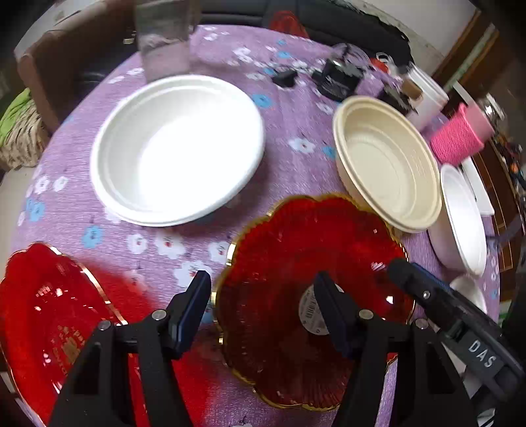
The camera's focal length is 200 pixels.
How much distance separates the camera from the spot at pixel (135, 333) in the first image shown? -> ~6.2 cm
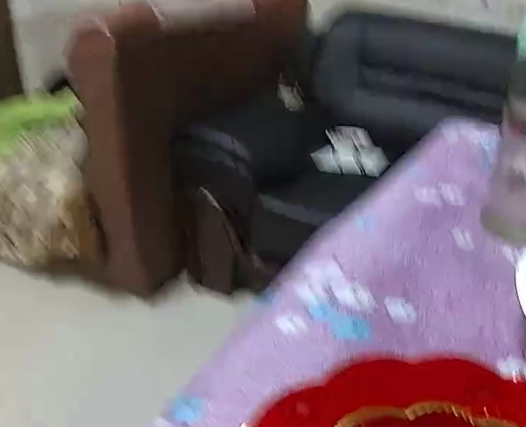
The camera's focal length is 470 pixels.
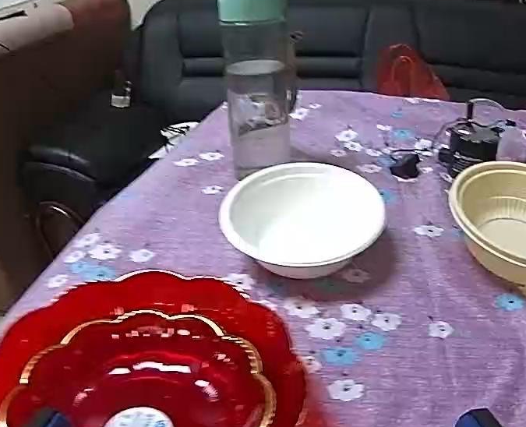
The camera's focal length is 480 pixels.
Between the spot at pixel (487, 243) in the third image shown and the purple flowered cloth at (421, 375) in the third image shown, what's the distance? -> ~11.9 cm
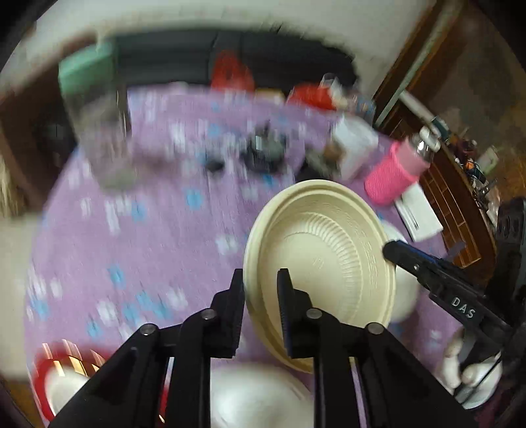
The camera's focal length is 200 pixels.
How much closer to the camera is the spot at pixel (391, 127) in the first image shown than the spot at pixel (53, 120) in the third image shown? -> 127.5 cm
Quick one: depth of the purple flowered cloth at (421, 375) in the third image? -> ~29.1 cm
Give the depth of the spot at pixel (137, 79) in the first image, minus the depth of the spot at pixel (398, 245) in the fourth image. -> 4.6 cm
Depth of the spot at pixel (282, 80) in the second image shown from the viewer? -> ~168.8 cm
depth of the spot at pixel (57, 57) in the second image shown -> ~272.0 cm
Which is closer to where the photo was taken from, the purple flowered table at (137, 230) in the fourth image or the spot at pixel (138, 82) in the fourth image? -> The purple flowered table at (137, 230) in the fourth image
